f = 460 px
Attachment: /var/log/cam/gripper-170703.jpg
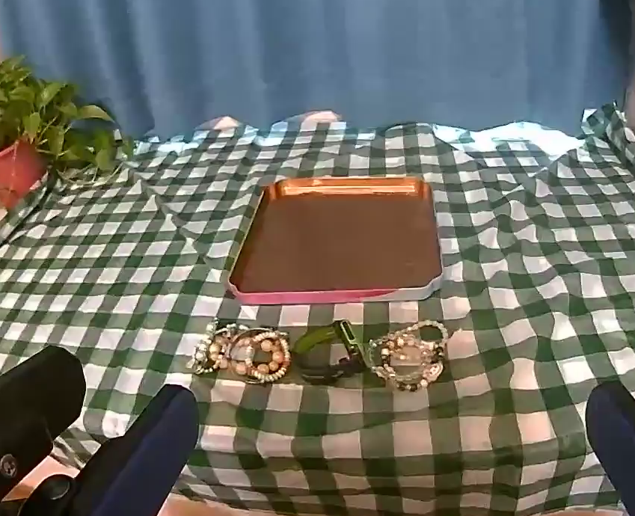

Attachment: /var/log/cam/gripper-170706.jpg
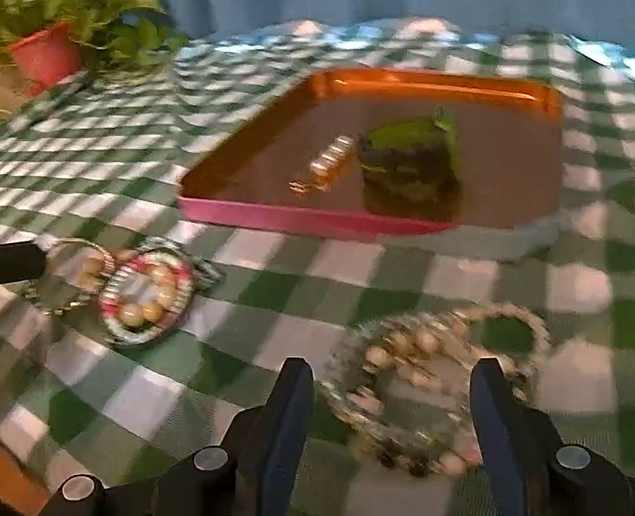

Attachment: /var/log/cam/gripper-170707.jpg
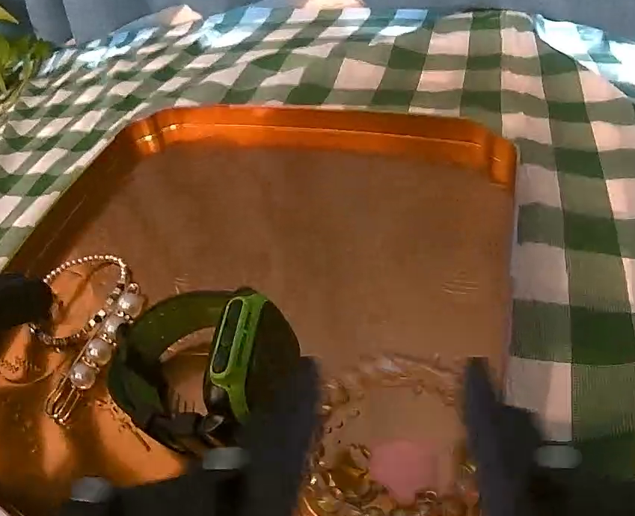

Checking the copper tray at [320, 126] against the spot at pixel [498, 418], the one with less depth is the spot at pixel [498, 418].
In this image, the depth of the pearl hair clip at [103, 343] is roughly 7.1 inches.
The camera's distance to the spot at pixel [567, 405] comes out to 5.1 inches.
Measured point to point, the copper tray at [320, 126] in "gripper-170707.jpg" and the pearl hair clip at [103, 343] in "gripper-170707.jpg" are 6.6 inches apart.
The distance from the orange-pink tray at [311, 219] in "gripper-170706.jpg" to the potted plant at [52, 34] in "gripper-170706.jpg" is 26.3 inches.
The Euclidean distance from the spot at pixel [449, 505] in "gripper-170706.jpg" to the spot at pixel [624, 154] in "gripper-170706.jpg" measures 11.1 inches.
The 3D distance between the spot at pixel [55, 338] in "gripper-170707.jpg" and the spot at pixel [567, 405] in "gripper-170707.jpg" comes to 8.7 inches.
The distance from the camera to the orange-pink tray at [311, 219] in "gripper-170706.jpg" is 9.9 inches.
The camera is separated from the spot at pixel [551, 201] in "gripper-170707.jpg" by 7.8 inches.
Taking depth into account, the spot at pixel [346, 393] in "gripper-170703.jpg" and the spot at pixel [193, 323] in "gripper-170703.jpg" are 7.9 inches apart.
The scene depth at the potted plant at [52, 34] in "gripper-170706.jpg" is 23.9 inches.
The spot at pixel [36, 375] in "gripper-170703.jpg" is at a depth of 3.3 inches.
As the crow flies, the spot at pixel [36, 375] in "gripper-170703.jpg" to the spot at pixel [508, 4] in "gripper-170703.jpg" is 30.8 inches.
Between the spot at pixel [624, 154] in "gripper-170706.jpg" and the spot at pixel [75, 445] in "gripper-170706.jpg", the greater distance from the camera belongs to the spot at pixel [624, 154] in "gripper-170706.jpg".
